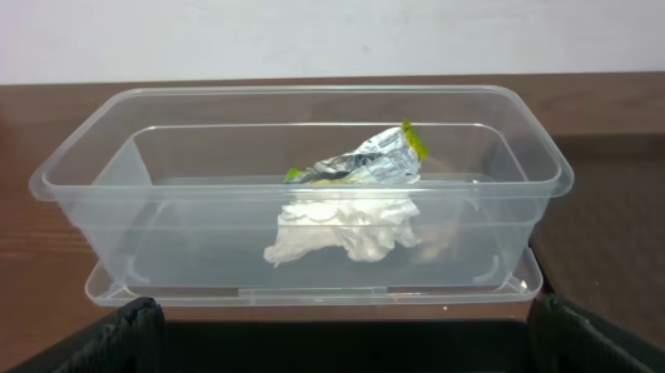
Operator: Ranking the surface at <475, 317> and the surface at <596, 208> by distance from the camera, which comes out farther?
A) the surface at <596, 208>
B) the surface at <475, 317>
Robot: A)
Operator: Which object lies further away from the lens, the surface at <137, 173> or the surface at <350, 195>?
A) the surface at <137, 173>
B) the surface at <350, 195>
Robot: A)
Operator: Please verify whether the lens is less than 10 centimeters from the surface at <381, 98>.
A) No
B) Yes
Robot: A)
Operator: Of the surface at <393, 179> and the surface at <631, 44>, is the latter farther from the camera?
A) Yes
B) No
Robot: A)
